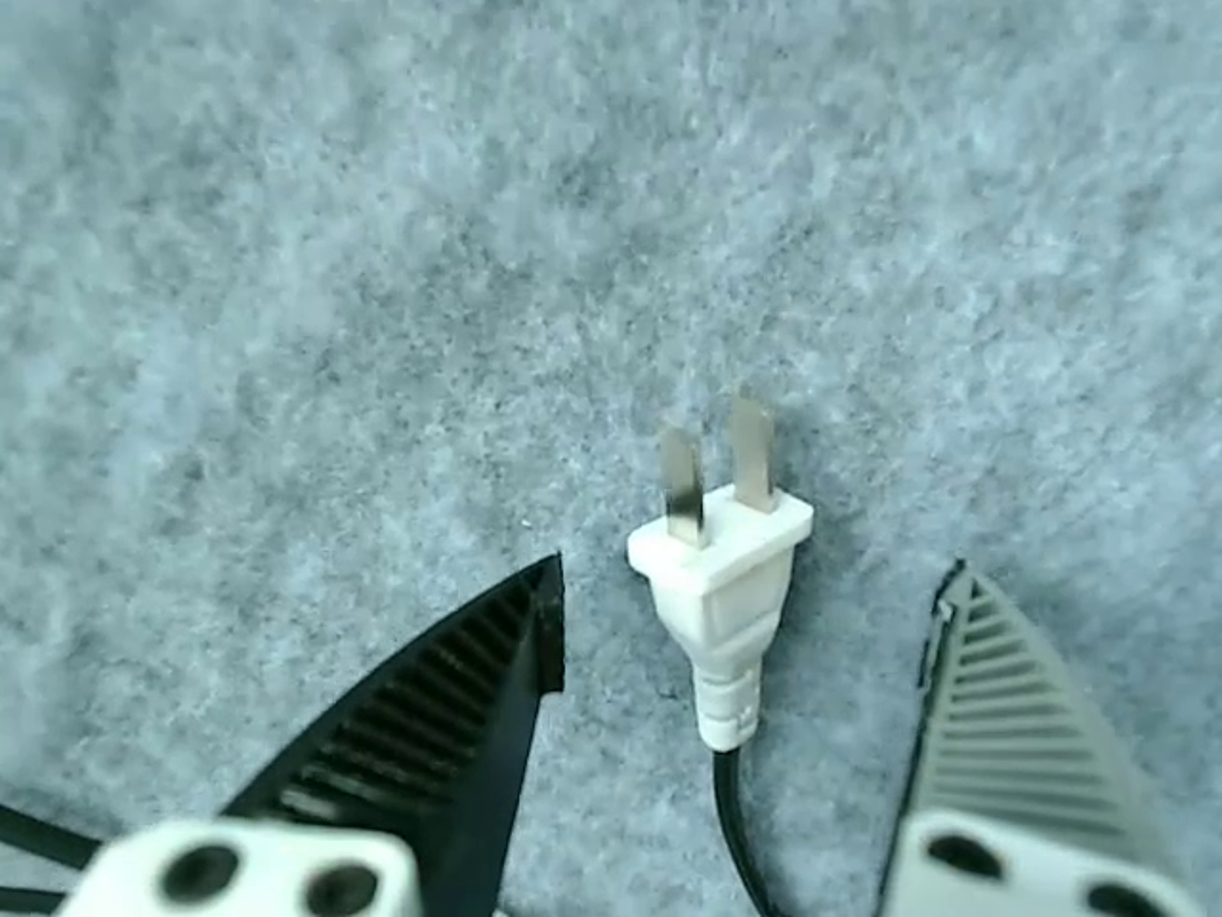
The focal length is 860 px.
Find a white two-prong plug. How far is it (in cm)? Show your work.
Location: (715, 558)
Edges: (628, 546), (786, 590)
Size in the image = sqrt((786 - 628)**2 + (590 - 546)**2) = 164 px
Actual size ~ 2.3 cm
Distance = focal length * actual size / size in the image = 860 * 2.3 / 164 = 12.1 cm
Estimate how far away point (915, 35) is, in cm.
10.4
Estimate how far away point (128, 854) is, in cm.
7.2
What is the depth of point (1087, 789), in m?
0.08
